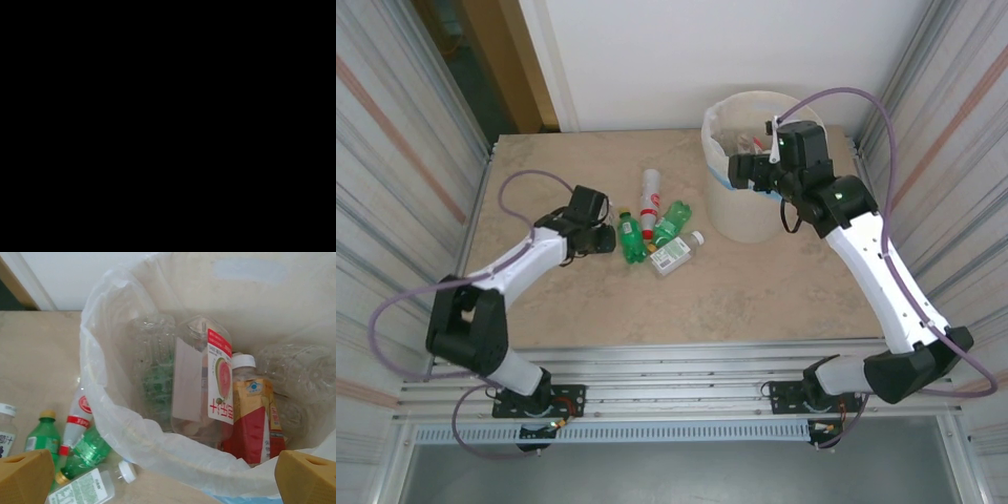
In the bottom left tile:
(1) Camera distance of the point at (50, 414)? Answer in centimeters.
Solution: 45.1 cm
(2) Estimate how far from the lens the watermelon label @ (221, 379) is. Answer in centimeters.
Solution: 22.9 cm
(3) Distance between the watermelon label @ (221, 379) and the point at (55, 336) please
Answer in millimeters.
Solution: 558 mm
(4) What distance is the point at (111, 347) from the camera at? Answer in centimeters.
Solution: 23.8 cm
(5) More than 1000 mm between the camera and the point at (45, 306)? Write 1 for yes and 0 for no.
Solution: 0
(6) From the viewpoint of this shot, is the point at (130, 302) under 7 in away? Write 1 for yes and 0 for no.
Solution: 0
